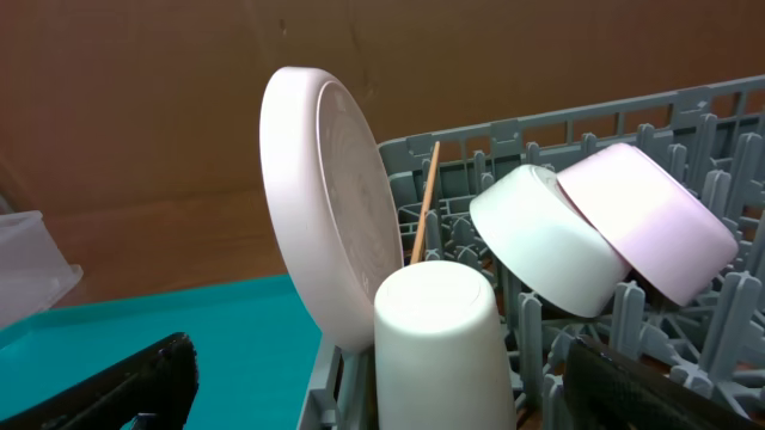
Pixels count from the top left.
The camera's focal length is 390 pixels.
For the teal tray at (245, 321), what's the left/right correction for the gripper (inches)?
Left by 5.3 in.
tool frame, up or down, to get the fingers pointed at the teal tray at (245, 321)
Down.
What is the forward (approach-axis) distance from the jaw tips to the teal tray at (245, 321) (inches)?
9.1 in.
